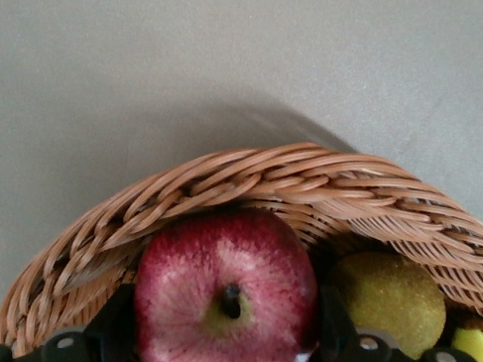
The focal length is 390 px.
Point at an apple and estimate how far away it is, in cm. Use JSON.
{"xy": [225, 291], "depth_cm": 13.5}
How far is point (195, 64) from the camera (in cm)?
18.6
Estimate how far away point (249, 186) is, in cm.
13.6
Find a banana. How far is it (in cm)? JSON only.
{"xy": [477, 337], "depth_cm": 20.2}
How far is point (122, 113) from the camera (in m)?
0.19
